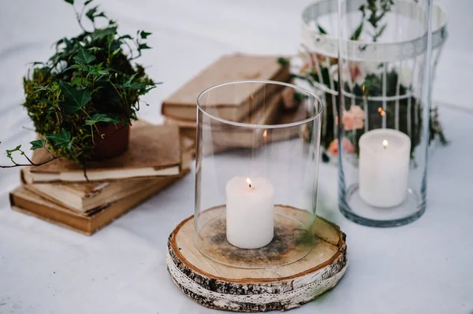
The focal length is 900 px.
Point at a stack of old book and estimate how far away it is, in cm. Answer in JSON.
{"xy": [105, 180], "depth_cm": 116.7}
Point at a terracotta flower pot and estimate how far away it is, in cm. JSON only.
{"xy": [110, 141], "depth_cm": 116.7}
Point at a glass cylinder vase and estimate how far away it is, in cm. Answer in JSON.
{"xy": [256, 173], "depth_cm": 110.2}
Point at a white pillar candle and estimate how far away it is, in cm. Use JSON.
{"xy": [384, 167], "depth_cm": 117.5}
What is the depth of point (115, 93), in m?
1.123
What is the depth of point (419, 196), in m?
1.224
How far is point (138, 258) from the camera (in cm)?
112.8
